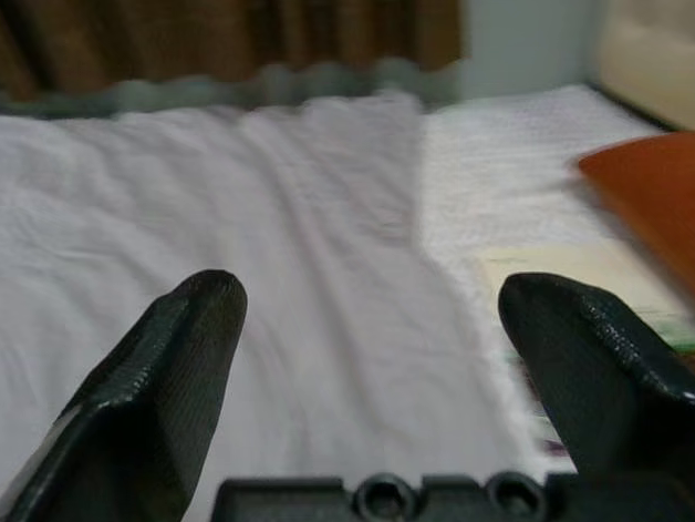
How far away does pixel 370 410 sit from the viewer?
40.1 centimetres

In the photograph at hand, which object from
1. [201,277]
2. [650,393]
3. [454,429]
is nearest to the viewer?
[650,393]

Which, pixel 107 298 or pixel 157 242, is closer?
pixel 107 298

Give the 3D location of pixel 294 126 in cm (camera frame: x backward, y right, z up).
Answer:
(-93.8, -11.1, 28.1)

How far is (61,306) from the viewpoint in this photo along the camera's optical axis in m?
0.543

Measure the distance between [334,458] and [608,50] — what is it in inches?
39.26

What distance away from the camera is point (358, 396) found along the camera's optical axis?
414mm

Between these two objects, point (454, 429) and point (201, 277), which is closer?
point (201, 277)

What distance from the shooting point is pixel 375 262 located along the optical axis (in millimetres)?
534

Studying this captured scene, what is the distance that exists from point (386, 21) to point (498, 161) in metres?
0.406

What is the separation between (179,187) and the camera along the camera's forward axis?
2.574ft

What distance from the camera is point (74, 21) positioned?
93.3 centimetres

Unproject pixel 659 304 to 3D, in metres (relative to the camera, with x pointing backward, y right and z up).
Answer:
(-0.472, 0.330, -0.046)

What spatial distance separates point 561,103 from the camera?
38.13 inches

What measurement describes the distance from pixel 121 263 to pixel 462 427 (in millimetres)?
486

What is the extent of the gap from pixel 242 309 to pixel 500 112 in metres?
0.991

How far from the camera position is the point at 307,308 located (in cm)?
48.4

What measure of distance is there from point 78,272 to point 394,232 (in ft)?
1.397

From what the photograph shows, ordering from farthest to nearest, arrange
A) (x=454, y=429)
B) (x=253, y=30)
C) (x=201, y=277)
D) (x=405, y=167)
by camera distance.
(x=253, y=30)
(x=405, y=167)
(x=454, y=429)
(x=201, y=277)

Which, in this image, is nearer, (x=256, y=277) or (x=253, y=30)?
(x=256, y=277)

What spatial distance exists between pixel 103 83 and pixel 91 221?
474 mm

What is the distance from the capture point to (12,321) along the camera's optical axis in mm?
527

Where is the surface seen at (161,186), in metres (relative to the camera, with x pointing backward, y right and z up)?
(-0.795, -0.332, 0.132)
